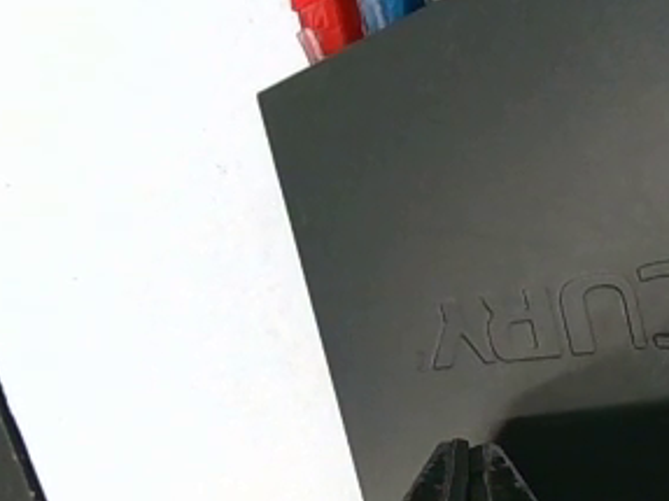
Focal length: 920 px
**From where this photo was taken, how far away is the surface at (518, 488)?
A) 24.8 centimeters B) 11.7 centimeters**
B)

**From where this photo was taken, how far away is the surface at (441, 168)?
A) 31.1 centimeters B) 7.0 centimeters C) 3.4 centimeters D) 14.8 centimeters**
D)

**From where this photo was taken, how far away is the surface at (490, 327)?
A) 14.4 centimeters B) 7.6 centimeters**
A)

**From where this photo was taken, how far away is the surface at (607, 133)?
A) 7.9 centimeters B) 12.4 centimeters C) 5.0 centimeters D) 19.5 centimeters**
B)

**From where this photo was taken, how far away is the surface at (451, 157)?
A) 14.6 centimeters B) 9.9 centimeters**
A)

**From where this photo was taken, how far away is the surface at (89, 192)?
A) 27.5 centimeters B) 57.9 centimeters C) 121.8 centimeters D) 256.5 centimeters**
A)

